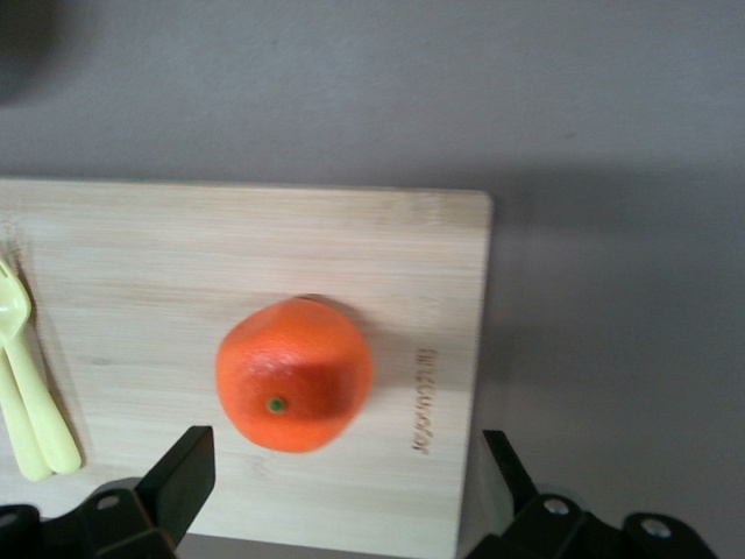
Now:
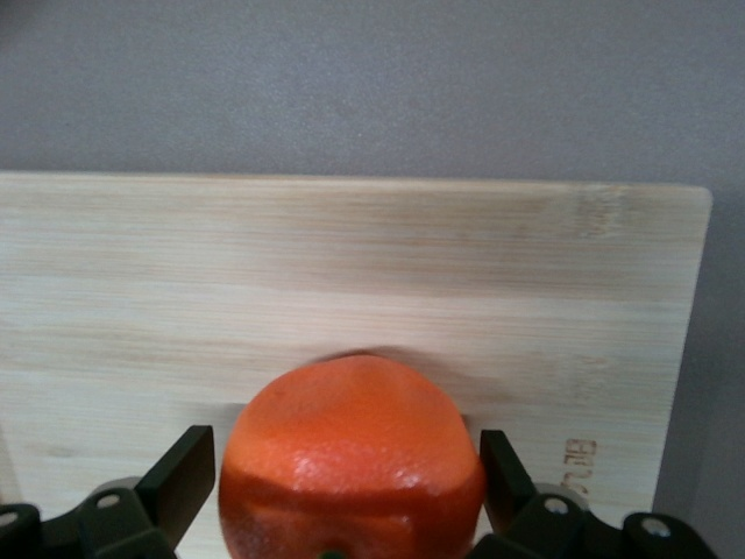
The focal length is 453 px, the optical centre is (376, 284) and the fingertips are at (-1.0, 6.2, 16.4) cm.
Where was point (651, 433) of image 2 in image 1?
[468, 345]
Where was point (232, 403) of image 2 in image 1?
[211, 328]
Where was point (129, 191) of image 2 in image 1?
[140, 193]
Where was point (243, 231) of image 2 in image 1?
[213, 219]
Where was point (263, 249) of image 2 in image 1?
[226, 230]
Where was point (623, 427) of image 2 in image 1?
[451, 341]
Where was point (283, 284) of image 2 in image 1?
[240, 252]
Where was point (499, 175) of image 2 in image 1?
[372, 183]
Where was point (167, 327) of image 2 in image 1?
[167, 279]
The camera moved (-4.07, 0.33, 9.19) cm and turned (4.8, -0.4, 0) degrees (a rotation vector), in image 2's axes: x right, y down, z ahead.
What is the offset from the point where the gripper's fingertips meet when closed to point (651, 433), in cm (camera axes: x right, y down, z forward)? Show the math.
Match in image 1: (468, 345)
Lens distortion: small
Corrected for the turn = (468, 345) rotated by (-4.8, 0.4, 0) degrees = (473, 384)
Shift in x = 473 − 651 = -178 px
Pixels from centre = 473 − 376 = 97 px
Depth = (focal length × move right − pixels from centre × move ahead) ÷ shift = (453 × (-4.07) − 97 × 9.19) ÷ (-178) = (-1843.71 − 891.43) ÷ (-178) = -2735.14 ÷ (-178) = 15.4 cm
Right of the camera = (x − centre x) × depth ÷ focal length = (651 − 376) × 15.4 ÷ 453 = 9.3 cm
Down from the camera = (y − centre y) × depth ÷ focal length = (433 − 284) × 15.4 ÷ 453 = 5.1 cm
Offset = (right, down, depth) − fingertips = (9.3, 5.1, 15.4) − (-1.0, 6.2, 16.4) = (10.3, -1.1, -1.0) cm
If I closed now, would that point be between the fingertips? no
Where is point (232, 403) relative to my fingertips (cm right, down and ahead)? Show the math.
Match in image 1: (211, 328)
Lens distortion: small
Corrected for the turn = (211, 328) rotated by (-4.8, 0.4, 0) degrees = (213, 367)
Shift in y = 367 − 403 = -36 px
Pixels from centre = 367 − 284 = 83 px
Depth = (focal length × move down − pixels from centre × move ahead) ÷ shift = (453 × 0.33 − 83 × 9.19) ÷ (-36) = (149.49 − 762.77) ÷ (-36) = -613.28 ÷ (-36) = 17.0 cm
Right of the camera = (x − centre x) × depth ÷ focal length = (232 − 376) × 17.0 ÷ 453 = -5.4 cm
Down from the camera = (y − centre y) × depth ÷ focal length = (403 − 284) × 17.0 ÷ 453 = 4.5 cm
Offset = (right, down, depth) − fingertips = (-5.4, 4.5, 17.0) − (-1.0, 6.2, 16.4) = (-4.4, -1.7, 0.6) cm
If I closed now, would that point be between the fingertips? maybe
